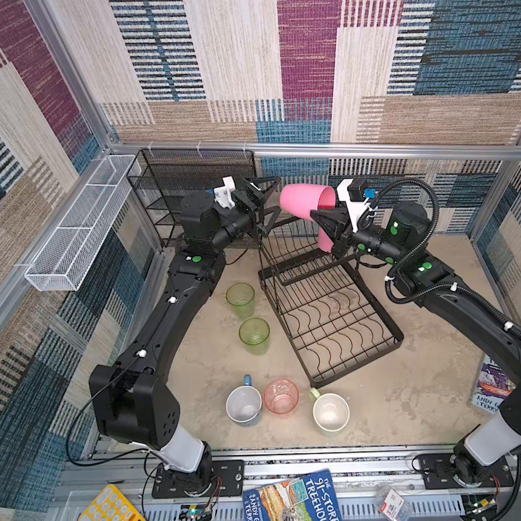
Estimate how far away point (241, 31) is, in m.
0.745
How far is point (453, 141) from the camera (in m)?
0.988
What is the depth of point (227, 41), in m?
0.762
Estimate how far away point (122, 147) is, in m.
0.938
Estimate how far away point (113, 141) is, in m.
0.934
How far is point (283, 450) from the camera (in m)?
0.812
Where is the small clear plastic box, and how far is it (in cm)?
(390, 503), 69.9 cm
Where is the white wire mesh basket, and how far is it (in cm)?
(72, 243), 75.1 cm
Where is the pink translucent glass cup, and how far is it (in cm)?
(281, 395), 86.2 cm
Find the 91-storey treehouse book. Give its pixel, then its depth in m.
(308, 497), 0.703 m
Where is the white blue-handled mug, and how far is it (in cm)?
(243, 403), 82.9 cm
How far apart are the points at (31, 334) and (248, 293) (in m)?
0.505
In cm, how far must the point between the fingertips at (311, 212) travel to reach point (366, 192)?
14.4
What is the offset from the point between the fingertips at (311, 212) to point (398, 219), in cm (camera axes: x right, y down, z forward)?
13.8, 3.5, -13.6
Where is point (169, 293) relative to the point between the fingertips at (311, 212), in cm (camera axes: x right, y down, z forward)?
-23.2, 15.5, -14.0
